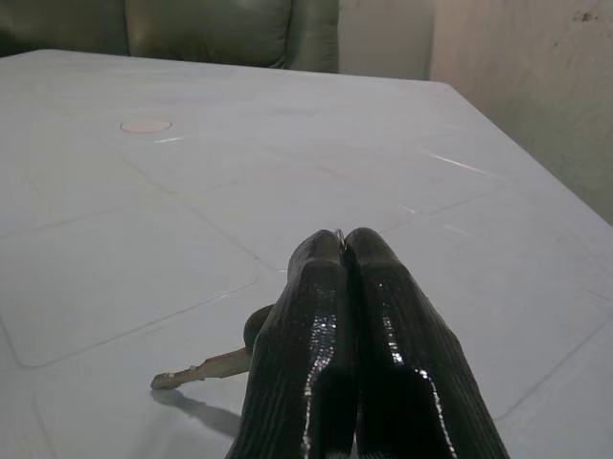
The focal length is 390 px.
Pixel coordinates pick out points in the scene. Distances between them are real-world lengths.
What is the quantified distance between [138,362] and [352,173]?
0.210 m

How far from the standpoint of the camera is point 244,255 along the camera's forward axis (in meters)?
0.203

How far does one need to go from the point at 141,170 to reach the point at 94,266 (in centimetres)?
11.7

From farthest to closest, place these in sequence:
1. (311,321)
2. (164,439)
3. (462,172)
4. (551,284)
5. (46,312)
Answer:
(462,172), (551,284), (46,312), (164,439), (311,321)

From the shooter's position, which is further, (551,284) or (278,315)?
(551,284)

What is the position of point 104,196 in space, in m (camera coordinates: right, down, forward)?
(-0.130, -0.019, 0.253)

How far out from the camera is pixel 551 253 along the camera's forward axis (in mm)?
219

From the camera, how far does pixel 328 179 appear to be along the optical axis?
0.955 ft

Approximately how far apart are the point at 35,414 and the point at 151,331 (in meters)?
0.044

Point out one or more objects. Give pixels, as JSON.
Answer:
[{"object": "blade", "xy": [206, 368]}]

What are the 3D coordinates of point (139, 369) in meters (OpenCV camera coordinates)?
(-0.060, 0.052, 0.140)

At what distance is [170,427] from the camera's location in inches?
4.80

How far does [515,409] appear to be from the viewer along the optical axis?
132 mm

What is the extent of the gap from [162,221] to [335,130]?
0.227 metres

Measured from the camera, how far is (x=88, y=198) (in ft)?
0.819

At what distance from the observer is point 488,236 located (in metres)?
0.232

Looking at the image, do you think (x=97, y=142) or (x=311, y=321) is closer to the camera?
(x=311, y=321)

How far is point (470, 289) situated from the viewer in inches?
7.44
